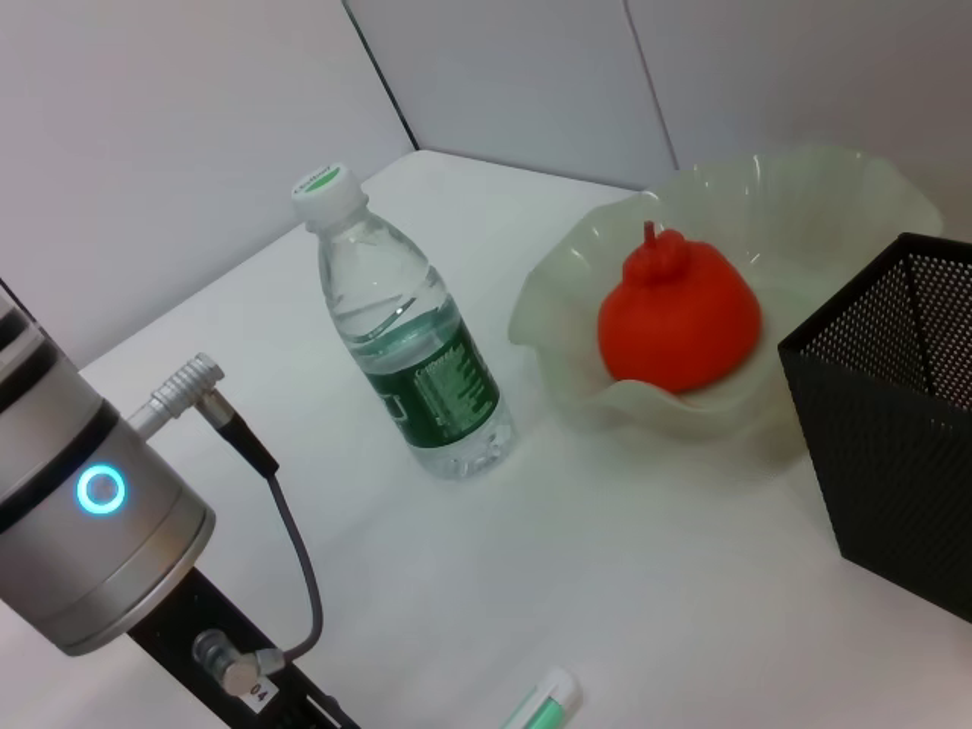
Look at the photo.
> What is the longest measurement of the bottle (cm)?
17.8 centimeters.
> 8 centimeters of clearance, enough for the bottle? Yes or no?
Yes.
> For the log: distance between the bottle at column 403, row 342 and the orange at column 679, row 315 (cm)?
13.8 centimeters.
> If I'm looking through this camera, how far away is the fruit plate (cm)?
50.0 centimeters.
